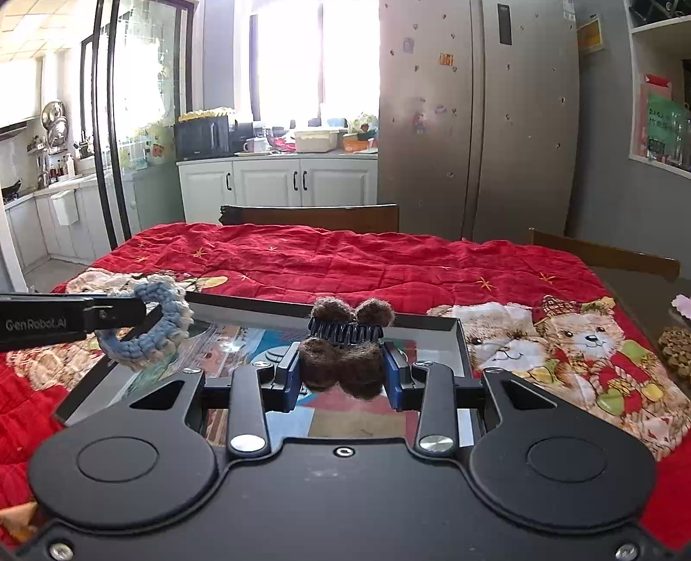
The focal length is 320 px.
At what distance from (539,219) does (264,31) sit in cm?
219.8

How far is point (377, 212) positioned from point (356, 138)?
1.209m

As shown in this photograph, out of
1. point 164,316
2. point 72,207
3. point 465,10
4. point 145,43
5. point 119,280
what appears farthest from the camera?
point 72,207

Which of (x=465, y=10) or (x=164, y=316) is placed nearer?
(x=164, y=316)

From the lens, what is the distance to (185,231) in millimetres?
621

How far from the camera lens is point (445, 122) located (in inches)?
46.70

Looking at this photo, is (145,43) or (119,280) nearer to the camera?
(119,280)

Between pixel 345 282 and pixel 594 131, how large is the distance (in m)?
1.375

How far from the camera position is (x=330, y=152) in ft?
5.919

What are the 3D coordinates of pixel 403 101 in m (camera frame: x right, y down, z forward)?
(0.247, -0.704, 1.185)

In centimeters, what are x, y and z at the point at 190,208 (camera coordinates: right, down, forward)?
(-106.4, -44.1, 203.8)

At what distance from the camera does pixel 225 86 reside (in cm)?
198.2

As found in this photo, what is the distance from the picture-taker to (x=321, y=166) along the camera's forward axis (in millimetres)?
1741

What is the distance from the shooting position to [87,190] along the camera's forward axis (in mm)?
1931

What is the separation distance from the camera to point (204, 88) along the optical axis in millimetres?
2006

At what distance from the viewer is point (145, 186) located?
1801 mm

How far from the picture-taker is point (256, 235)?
23.46 inches

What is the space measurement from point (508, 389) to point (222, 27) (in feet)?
8.806

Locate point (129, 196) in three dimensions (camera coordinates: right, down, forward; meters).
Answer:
(-1.347, -0.472, 1.664)

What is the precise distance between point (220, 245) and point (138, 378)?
334 mm

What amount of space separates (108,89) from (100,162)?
43.4 cm

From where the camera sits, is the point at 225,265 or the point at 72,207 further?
the point at 72,207

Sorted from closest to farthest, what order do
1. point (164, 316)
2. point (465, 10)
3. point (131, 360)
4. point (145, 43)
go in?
point (131, 360) → point (164, 316) → point (465, 10) → point (145, 43)
